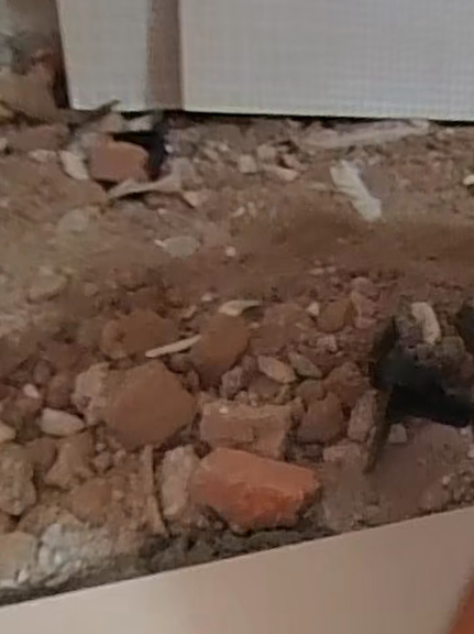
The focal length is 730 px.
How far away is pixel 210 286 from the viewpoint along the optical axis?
750mm

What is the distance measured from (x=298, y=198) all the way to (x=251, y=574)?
19.61 inches

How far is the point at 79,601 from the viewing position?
0.426 m

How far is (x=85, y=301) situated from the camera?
712mm

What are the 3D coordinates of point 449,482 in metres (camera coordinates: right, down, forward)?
(0.161, 0.126, 0.539)

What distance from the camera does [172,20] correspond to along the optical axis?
1017 mm

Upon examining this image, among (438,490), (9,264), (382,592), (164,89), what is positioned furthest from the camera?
(164,89)

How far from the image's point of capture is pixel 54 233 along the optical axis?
82.7 centimetres

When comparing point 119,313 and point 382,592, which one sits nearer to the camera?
point 382,592

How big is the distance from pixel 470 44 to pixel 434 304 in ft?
1.528

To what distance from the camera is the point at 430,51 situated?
38.50 inches

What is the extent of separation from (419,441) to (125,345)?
10.64 inches

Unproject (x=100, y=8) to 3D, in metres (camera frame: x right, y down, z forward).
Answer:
(-0.173, -0.393, 0.995)

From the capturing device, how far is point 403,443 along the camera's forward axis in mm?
568

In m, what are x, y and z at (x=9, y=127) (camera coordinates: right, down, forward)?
(-0.292, -0.241, 0.992)

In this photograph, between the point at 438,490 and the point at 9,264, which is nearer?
the point at 438,490

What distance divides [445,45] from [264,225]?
0.381 metres

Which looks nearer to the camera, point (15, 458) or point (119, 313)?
point (15, 458)

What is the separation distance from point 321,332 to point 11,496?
0.285 meters

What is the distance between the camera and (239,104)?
928 millimetres

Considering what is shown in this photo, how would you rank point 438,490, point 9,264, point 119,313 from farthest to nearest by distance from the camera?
point 9,264
point 119,313
point 438,490

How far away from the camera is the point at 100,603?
428 millimetres

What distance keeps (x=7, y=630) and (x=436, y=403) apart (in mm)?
345
